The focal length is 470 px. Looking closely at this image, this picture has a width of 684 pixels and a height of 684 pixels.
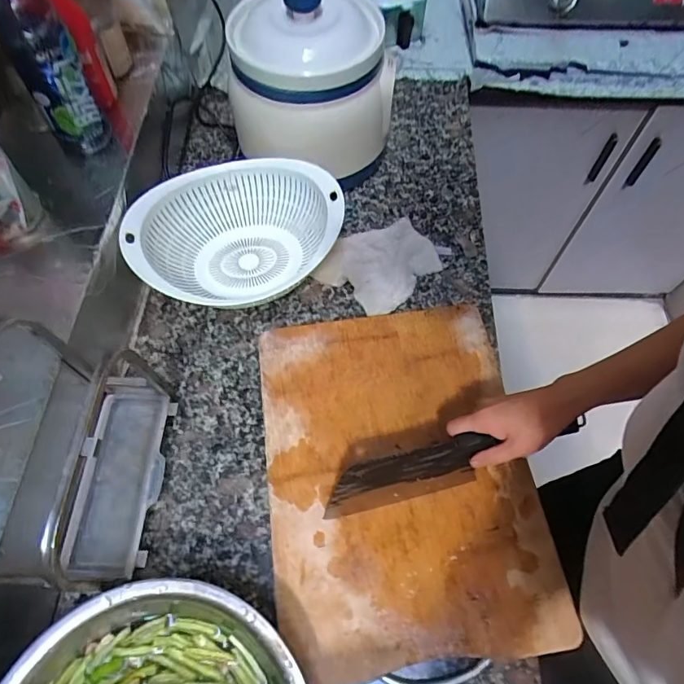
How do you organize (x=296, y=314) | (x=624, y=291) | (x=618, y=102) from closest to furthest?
(x=296, y=314)
(x=618, y=102)
(x=624, y=291)

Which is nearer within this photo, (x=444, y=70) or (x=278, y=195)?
(x=278, y=195)

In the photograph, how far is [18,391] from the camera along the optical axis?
463 millimetres

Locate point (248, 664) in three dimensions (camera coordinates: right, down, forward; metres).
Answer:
(-0.087, 0.299, 0.435)

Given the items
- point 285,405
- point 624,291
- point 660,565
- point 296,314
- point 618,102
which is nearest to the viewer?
point 660,565

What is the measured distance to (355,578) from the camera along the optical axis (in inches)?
18.70

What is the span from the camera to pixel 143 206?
0.608 meters

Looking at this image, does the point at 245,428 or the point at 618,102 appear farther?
the point at 618,102

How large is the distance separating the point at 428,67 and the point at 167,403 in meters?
0.790

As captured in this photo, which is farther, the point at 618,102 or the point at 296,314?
the point at 618,102

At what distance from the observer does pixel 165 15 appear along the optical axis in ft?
2.393

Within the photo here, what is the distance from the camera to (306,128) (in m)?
0.655

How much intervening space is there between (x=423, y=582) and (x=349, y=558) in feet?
0.254

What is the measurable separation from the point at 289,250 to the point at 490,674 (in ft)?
1.800

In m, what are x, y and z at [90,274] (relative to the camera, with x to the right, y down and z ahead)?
(-0.281, -0.075, 0.524)

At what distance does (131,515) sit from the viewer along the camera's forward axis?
1.739 ft

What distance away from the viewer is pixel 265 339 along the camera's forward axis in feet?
1.969

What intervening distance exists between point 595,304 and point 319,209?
1.195 metres

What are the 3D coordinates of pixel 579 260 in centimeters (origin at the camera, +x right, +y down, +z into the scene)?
(66.9, -23.1, 131.7)

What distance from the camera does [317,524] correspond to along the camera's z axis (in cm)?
49.9

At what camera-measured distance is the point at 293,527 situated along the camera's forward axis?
0.498 m

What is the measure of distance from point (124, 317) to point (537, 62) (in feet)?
2.843

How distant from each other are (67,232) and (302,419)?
351 millimetres
